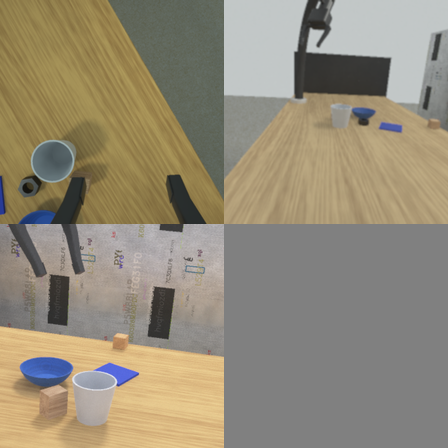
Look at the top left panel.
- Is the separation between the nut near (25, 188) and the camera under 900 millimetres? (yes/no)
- Yes
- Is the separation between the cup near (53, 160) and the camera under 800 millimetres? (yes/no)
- Yes
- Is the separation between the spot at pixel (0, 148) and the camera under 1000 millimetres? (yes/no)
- Yes
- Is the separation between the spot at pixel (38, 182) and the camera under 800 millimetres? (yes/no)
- Yes
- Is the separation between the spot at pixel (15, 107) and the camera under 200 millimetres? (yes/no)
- No
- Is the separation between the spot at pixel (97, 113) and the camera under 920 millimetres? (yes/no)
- Yes
